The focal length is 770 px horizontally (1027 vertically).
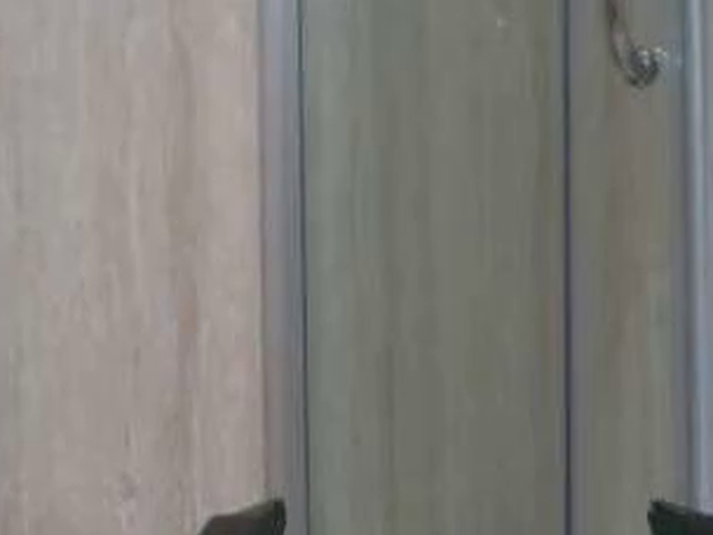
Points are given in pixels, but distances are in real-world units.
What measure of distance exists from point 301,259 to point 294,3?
19.4cm

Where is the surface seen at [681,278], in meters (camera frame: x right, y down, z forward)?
(0.206, 0.005, 0.466)

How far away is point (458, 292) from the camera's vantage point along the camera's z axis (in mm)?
581

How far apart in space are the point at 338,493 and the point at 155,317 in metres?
0.226

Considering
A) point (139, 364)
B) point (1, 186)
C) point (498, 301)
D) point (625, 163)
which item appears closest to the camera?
point (625, 163)

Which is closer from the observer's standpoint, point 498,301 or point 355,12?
point 498,301

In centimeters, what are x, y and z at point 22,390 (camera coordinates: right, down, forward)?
(-28.3, 7.9, 68.4)

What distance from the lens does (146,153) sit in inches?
29.12

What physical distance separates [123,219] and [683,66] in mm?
498

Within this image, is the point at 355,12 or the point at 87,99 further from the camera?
the point at 355,12

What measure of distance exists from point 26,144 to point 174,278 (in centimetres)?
15.5

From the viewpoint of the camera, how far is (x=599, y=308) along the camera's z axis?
49.6cm

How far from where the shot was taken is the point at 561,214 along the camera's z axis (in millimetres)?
508

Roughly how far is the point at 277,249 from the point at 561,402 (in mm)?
363

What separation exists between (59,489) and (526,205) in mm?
453

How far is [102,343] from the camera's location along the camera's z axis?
71.9 centimetres

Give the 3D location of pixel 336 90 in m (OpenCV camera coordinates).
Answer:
(-0.018, -0.137, 0.795)

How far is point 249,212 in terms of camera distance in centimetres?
79.4

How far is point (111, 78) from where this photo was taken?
2.364ft

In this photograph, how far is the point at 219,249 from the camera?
30.57 inches

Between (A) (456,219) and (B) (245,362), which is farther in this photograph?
(B) (245,362)

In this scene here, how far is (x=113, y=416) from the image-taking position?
0.725 meters

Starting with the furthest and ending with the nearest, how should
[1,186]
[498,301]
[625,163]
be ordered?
[1,186] > [498,301] > [625,163]
